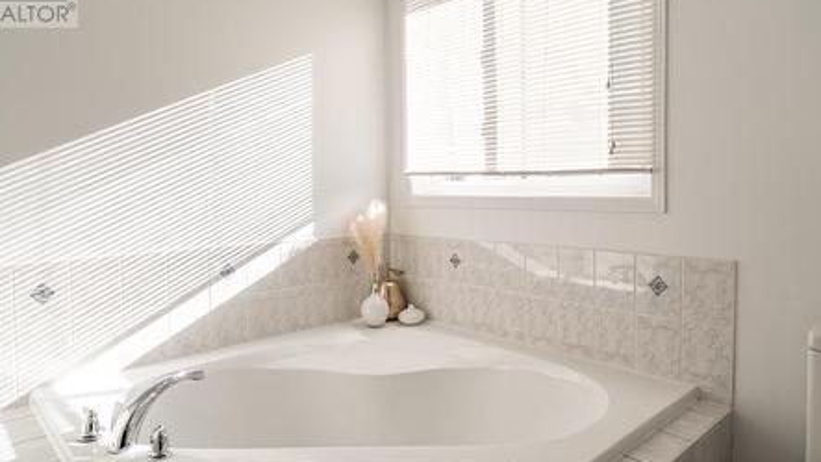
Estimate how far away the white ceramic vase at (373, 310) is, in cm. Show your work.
Endpoints: (374, 292), (374, 327)
Actual size ≈ 15.6 cm
Apparent size = 327 - 292 = 35 px
Focal length ≈ 580 px
Depth = focal length · actual size / apparent size = 580 · 15.6 / 35 = 258.5 cm
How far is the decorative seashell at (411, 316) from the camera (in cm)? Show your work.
Endpoints: (397, 315), (426, 315)
Actual size ≈ 13.1 cm
Apparent size = 426 - 397 = 29 px
Depth = focal length · actual size / apparent size = 580 · 13.1 / 29 = 262.0 cm
